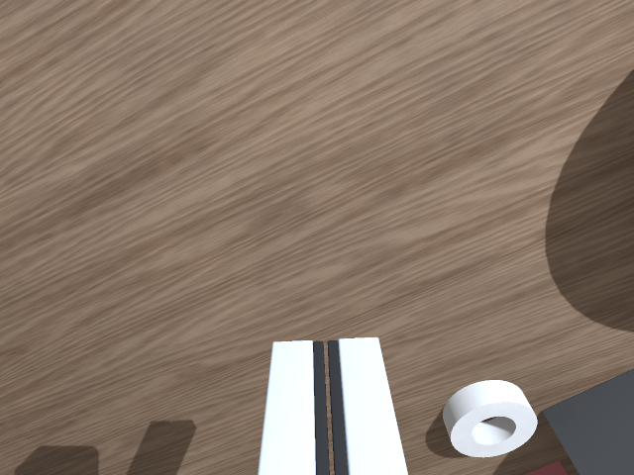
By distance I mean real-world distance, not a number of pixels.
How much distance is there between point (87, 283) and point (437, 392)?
0.806 ft

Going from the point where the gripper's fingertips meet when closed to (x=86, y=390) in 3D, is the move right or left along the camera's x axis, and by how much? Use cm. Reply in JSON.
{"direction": "left", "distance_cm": 15.9}

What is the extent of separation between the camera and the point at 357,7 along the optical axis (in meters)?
0.19

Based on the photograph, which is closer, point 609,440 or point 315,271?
point 315,271

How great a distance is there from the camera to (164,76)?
0.20 metres

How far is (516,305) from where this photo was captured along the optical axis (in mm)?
281

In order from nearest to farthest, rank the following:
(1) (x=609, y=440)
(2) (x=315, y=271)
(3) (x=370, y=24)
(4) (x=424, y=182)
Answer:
(3) (x=370, y=24)
(4) (x=424, y=182)
(2) (x=315, y=271)
(1) (x=609, y=440)

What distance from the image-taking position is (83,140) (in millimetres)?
213

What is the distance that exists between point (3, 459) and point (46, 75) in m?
0.30

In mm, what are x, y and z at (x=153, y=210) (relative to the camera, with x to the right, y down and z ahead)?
(-87, -15, 233)

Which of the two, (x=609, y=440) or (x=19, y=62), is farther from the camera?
(x=609, y=440)

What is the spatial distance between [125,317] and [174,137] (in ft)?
0.40

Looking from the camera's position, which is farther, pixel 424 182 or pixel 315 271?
pixel 315 271

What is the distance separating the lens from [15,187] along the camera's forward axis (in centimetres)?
22.3

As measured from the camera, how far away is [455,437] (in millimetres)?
316

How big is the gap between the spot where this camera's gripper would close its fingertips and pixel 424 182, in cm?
14.9

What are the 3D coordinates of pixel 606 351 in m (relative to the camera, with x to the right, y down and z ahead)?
(0.203, 0.080, 0.307)

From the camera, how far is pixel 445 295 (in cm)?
27.4

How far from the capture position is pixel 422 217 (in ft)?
0.80

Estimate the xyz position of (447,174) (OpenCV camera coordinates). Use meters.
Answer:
(0.069, -0.033, 0.232)

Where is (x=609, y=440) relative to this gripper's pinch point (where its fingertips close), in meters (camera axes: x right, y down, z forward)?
(0.195, 0.108, 0.187)

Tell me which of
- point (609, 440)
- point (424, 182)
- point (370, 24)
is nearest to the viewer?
point (370, 24)

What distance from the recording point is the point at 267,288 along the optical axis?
26.3 cm

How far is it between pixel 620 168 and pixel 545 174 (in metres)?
0.04

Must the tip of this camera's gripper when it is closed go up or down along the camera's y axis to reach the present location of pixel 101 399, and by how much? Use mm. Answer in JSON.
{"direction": "down", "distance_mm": 83}

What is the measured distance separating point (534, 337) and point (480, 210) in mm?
113

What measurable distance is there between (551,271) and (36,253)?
0.30 meters
